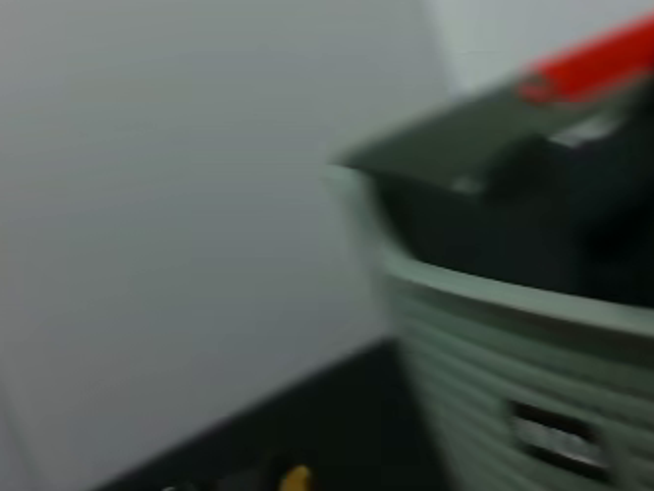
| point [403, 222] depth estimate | 44.9 cm. |
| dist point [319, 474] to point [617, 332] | 35.3 cm. |
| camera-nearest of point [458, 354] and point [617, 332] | Point [617, 332]. |
